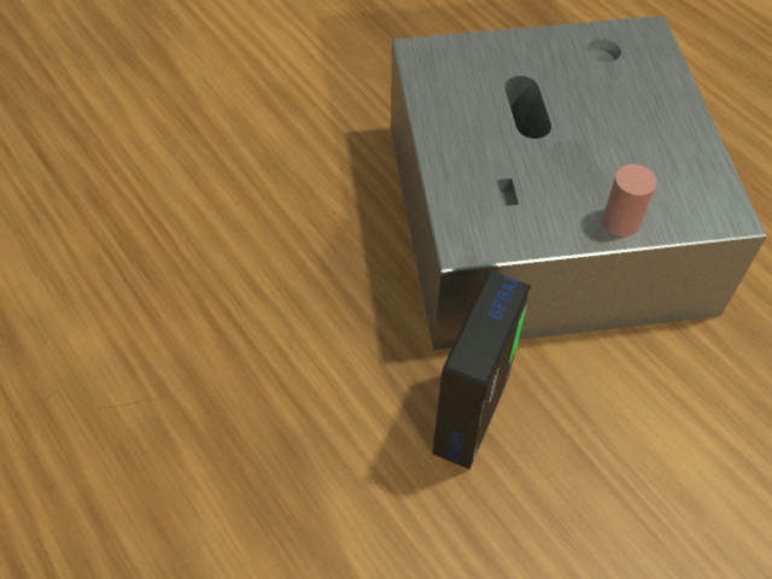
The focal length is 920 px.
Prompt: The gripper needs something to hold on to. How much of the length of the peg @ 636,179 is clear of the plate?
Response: 1.9 cm.

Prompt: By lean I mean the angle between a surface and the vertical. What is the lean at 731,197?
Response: 90°.

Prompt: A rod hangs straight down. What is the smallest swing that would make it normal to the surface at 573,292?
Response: 90°.

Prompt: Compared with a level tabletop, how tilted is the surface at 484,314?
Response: 0°.

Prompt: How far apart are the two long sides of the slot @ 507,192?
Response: 0.5 cm.

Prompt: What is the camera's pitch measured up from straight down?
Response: 34°.

